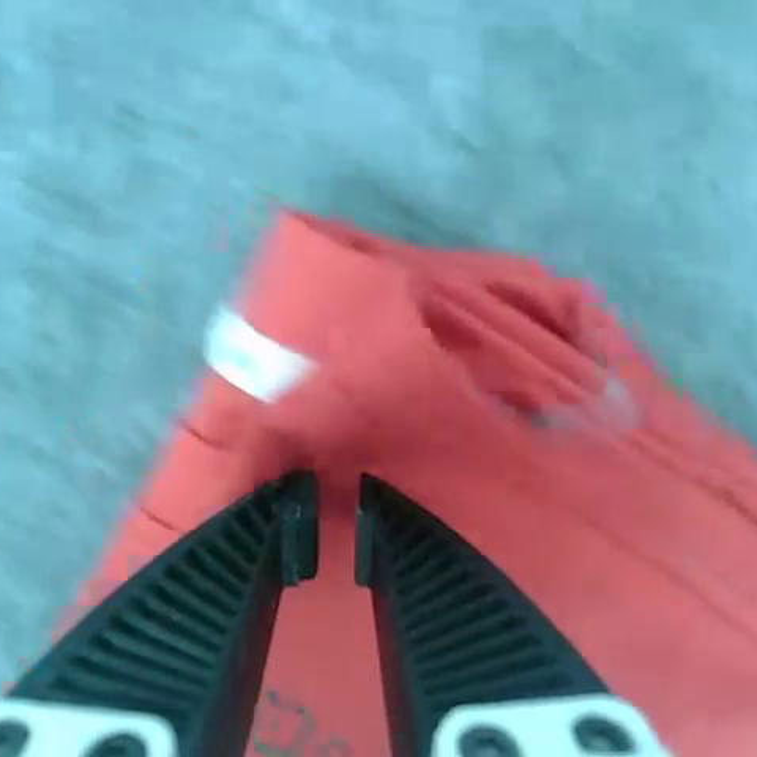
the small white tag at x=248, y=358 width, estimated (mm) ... 11
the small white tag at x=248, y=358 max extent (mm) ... 19
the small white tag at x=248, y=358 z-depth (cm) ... 13.0
